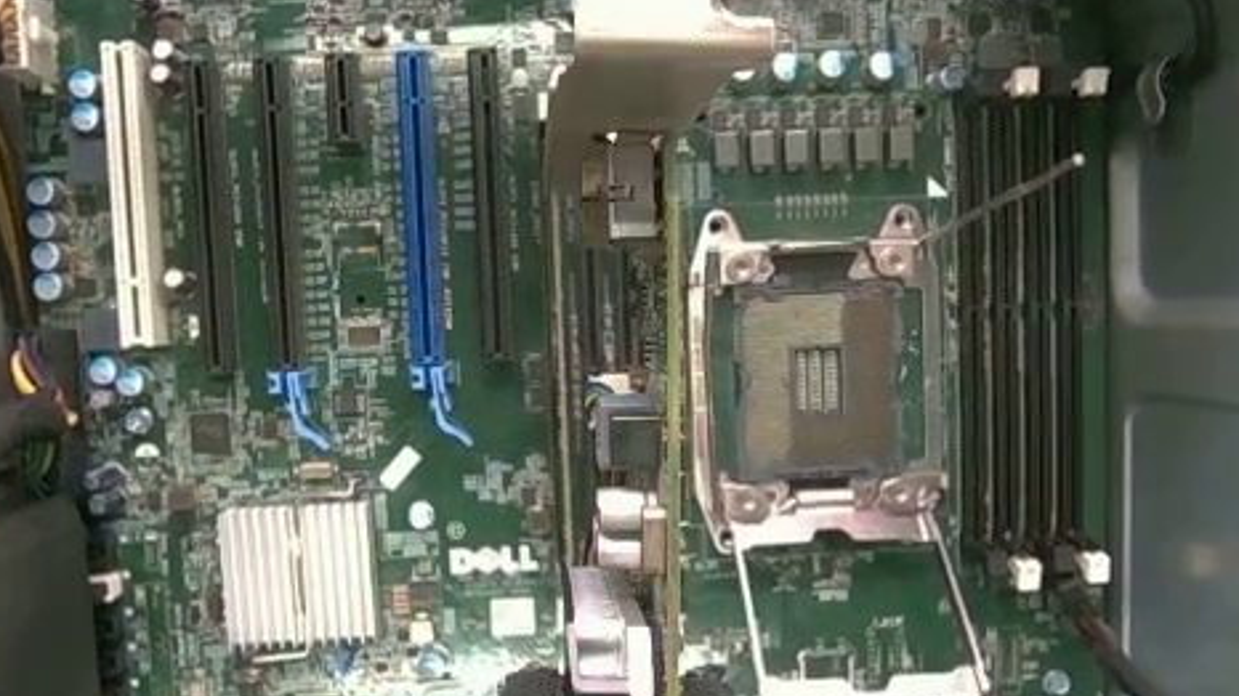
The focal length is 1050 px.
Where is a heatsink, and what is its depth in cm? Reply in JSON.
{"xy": [299, 564], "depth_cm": 30.8}
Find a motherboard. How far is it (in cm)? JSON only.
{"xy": [291, 224], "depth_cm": 30.4}
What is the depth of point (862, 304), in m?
0.31
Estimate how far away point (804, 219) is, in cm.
31.2
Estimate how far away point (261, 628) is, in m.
0.31
